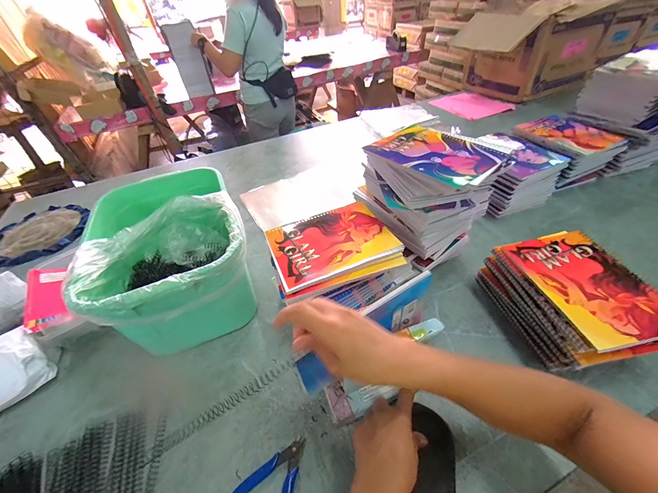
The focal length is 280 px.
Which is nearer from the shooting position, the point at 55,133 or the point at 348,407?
the point at 348,407

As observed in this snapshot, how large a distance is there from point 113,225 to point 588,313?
83.6 centimetres

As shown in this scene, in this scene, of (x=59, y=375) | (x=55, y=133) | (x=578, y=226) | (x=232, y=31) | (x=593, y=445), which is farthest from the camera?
(x=55, y=133)

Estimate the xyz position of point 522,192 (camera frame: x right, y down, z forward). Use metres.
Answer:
(0.444, -0.125, 0.649)

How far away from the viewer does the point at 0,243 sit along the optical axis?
796mm

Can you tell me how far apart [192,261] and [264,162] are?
62.4 centimetres

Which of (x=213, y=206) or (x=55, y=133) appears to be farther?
(x=55, y=133)

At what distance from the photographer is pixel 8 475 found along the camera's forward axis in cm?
38.6

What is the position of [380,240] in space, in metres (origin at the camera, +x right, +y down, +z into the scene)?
(0.087, -0.010, 0.475)

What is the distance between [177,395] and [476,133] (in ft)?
4.56

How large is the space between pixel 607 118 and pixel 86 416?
4.426 ft

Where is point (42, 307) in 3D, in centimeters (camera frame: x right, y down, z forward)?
(-54.2, 11.5, 53.3)

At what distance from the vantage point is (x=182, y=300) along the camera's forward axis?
40.5 centimetres

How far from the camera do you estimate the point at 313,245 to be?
1.569 feet

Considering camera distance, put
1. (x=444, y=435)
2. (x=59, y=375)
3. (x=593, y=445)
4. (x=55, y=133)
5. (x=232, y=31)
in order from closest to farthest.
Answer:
(x=593, y=445)
(x=444, y=435)
(x=59, y=375)
(x=232, y=31)
(x=55, y=133)

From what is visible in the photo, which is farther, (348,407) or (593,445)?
(348,407)

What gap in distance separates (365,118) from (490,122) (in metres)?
0.54

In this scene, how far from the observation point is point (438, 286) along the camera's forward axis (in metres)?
0.56

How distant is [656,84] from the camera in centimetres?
68.0

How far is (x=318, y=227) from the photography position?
51.1 centimetres

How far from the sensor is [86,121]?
167.1cm

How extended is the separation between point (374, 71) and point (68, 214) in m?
2.48

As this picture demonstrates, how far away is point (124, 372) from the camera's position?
19.37 inches
